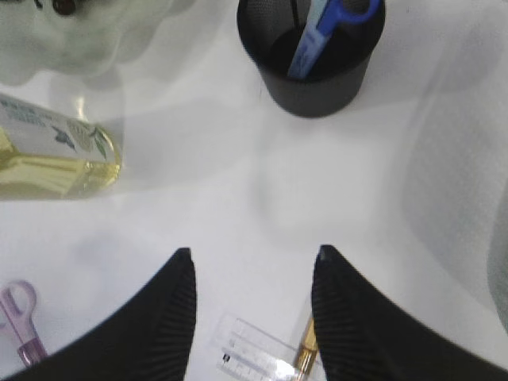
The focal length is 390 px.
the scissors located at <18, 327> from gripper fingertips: 316 mm
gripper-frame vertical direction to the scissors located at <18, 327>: down
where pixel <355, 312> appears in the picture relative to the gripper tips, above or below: below
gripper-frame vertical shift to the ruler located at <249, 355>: down: 183 mm
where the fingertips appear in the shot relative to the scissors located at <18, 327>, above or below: above
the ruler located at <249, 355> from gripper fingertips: 220 mm
